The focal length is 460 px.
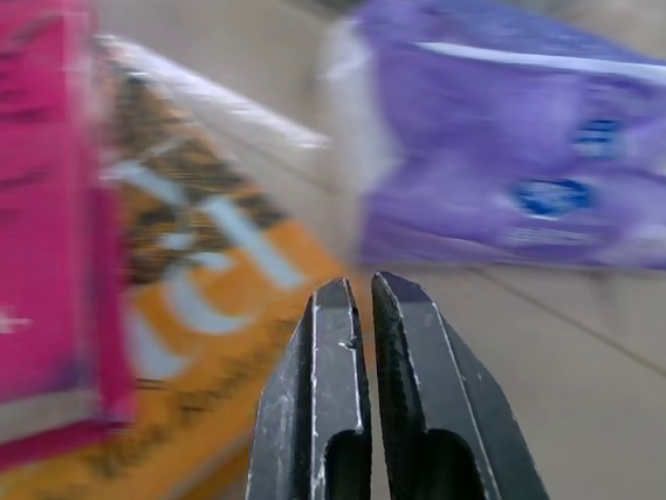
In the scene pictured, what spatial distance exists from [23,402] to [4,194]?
42 mm

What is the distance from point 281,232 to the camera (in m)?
0.112

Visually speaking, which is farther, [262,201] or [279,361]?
[262,201]

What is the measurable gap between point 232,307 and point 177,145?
0.050 meters

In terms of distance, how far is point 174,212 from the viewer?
0.355 feet

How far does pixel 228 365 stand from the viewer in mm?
91

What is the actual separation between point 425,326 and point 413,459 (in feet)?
0.065

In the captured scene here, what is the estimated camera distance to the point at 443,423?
57mm

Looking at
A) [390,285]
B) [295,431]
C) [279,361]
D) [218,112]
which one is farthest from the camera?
[218,112]

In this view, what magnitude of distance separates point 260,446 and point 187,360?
0.036 meters

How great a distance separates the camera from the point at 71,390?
0.075 m

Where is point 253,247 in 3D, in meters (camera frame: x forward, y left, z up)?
(0.107, 0.019, 0.001)

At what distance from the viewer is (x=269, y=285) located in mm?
103

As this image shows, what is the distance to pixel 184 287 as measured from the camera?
0.099 meters

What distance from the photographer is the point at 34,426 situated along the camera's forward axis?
0.075m

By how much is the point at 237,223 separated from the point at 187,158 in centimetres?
2.5

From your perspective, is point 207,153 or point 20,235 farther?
point 207,153

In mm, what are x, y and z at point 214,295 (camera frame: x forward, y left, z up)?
(99, 26, -10)

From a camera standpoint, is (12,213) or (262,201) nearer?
(12,213)

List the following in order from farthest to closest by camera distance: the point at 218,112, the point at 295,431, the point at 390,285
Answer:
1. the point at 218,112
2. the point at 390,285
3. the point at 295,431

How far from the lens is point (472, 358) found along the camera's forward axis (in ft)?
0.243

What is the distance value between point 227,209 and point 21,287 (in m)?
0.047

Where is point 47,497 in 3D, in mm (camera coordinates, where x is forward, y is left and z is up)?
(73, 47, -40)
